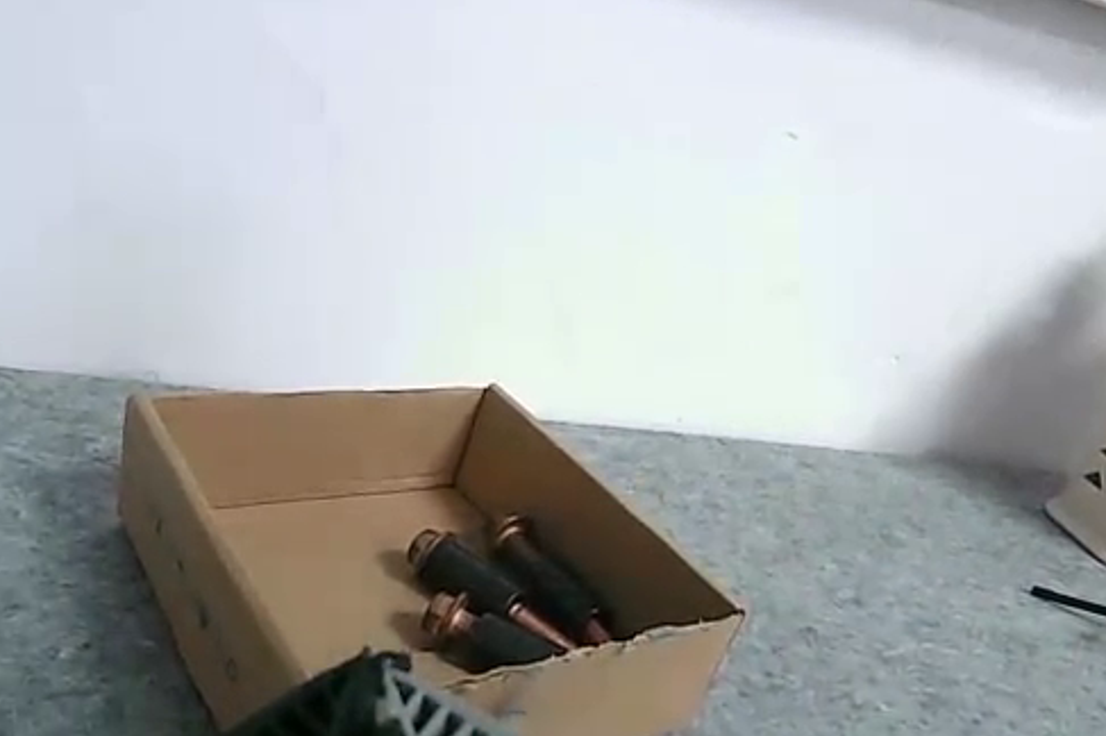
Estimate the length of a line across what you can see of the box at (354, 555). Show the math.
Real size ≈ 19.2 cm
Endpoints: (130, 535), (723, 590)
Apparent size = √((723 - 130)² + (590 - 535)²) = 596 px
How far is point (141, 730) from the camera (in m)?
0.283
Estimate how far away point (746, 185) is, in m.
0.479
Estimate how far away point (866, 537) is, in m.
0.493
